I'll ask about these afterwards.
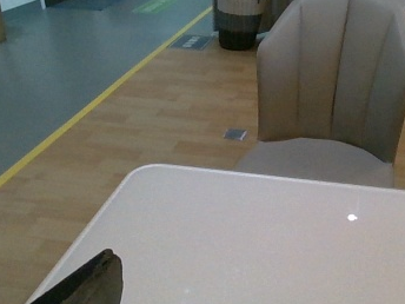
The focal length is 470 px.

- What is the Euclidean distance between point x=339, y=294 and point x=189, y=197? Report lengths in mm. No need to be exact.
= 301
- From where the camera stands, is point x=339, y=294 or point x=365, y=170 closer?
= point x=339, y=294
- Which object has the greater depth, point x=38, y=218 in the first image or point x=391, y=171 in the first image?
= point x=38, y=218 in the first image
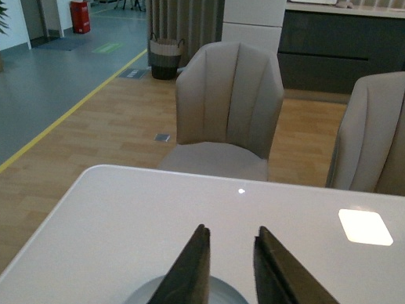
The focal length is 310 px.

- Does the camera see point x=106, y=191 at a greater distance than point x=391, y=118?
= Nope
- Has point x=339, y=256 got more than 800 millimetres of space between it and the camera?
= Nope
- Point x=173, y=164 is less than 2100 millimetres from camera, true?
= Yep
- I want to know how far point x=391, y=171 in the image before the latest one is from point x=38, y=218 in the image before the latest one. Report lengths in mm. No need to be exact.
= 1347
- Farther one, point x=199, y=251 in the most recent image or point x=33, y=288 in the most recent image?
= point x=33, y=288 in the most recent image
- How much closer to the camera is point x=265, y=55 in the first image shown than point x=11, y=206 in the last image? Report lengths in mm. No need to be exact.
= 487
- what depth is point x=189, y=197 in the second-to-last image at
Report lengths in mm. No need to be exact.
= 758
